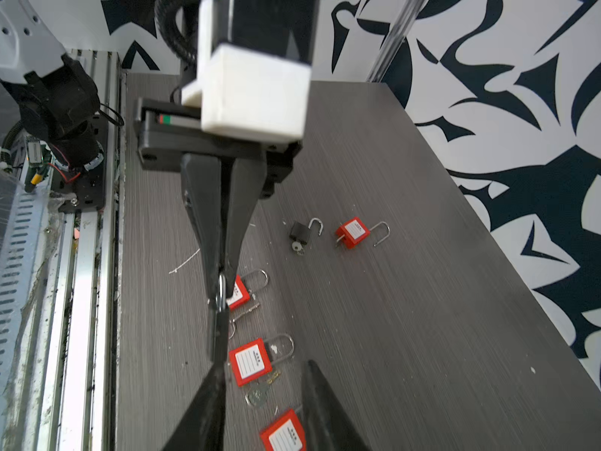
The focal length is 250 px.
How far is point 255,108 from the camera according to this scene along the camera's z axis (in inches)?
2.83

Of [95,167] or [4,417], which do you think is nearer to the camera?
[4,417]

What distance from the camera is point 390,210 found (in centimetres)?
54.7

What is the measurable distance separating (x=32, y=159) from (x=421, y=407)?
63.8cm

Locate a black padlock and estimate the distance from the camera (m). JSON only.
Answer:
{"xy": [300, 232], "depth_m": 0.437}

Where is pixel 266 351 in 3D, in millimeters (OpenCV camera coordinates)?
(-48, 159, 338)

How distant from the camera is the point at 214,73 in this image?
0.223 feet

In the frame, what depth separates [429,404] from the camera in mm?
376

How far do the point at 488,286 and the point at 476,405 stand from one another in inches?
8.09

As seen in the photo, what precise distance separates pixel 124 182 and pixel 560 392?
770 mm

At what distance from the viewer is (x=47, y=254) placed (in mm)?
298

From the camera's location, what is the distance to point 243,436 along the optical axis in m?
0.285

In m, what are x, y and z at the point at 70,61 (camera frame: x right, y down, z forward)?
(-0.284, -0.191, 0.279)

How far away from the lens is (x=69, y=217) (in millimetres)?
334

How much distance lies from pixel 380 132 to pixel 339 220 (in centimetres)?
31.2

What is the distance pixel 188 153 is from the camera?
5.26 inches

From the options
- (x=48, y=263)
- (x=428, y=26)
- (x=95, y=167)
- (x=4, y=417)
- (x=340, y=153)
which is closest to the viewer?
(x=4, y=417)

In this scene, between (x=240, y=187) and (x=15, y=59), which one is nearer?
(x=240, y=187)
